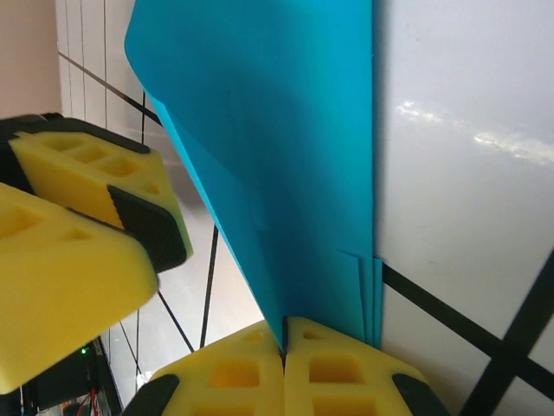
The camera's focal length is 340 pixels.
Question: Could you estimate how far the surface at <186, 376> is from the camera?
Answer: 6 cm

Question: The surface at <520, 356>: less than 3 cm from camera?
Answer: No

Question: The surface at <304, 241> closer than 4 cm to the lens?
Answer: No

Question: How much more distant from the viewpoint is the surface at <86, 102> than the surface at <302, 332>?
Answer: 26 cm

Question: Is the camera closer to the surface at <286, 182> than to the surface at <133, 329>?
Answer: Yes

